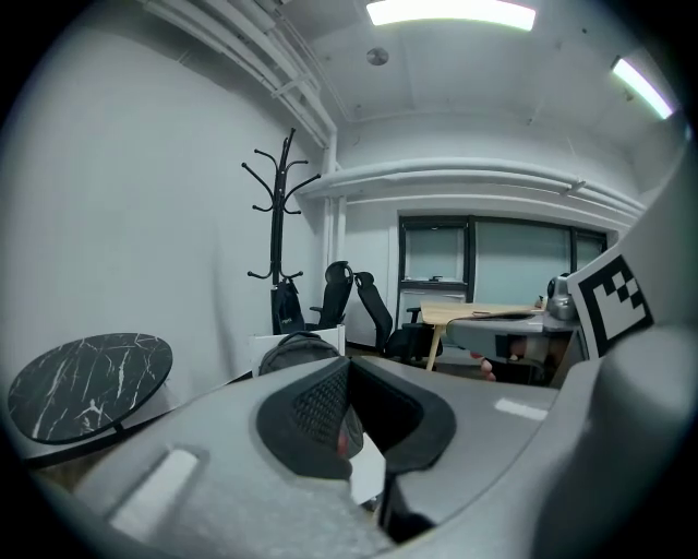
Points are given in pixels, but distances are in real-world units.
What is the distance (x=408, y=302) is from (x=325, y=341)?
6.088 feet

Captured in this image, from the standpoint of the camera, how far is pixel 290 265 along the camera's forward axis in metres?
1.870

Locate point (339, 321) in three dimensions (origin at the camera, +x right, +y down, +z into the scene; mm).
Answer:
(-80, 377, 1382)

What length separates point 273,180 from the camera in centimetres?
150.2

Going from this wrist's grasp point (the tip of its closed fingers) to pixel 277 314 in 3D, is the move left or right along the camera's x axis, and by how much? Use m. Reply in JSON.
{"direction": "left", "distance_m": 0.347}

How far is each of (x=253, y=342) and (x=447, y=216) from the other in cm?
240.3

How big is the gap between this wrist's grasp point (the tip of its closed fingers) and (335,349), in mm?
485

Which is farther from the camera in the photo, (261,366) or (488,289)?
(488,289)

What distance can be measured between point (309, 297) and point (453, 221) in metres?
2.195

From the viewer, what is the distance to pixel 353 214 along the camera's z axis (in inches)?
83.17

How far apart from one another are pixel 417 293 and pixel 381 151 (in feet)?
6.294

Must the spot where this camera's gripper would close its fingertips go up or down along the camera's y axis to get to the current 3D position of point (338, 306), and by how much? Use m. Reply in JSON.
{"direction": "down", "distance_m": 0.193}

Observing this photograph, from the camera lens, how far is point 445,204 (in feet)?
5.508

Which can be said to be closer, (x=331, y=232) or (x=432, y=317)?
(x=432, y=317)

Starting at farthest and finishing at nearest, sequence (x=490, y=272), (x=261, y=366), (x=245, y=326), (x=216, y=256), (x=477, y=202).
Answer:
1. (x=490, y=272)
2. (x=477, y=202)
3. (x=245, y=326)
4. (x=216, y=256)
5. (x=261, y=366)

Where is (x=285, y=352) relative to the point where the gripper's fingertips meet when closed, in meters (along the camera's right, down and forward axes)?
(-0.216, 0.190, 0.380)

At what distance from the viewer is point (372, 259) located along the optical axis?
2.057 meters

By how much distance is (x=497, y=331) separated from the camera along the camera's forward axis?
105 mm

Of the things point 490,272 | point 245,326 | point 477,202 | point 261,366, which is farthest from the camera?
point 490,272

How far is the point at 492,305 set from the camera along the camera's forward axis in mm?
1491

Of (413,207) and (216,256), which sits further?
(413,207)

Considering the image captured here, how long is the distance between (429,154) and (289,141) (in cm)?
170.0

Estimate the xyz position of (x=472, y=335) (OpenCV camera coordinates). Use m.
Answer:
(0.116, 0.055, 0.128)

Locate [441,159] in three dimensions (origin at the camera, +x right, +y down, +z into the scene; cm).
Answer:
(81.3, -104.0, 116.2)

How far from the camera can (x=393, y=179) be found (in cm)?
153.0

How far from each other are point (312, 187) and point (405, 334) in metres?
1.930

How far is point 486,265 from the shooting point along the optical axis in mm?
1782
